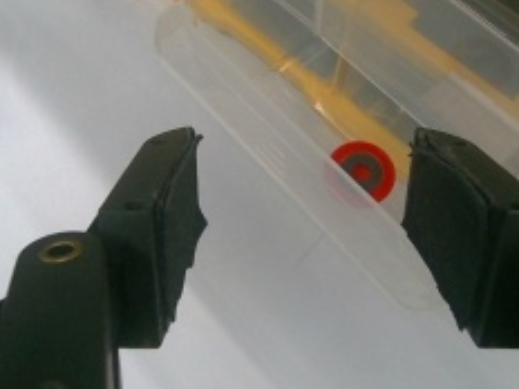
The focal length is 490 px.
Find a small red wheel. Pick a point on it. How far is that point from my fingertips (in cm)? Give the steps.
Where the fingertips would meet: at (303, 182), depth ≈ 11.2 cm
Small red wheel: at (359, 157), depth ≈ 20.9 cm
Ahead = object depth - fingertip depth = 20.9 - 11.2 = 9.7 cm
Right of the fingertips ≈ 3.1 cm
Down from the fingertips ≈ -0.5 cm
Total distance = sqrt(ahead^2 + right^2 + down^2) = sqrt(9.7^2 + 3.1^2 + (-0.5)^2) = 10.2 cm
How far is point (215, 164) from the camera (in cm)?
34.2
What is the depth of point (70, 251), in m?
0.07
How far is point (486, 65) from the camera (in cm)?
16.4
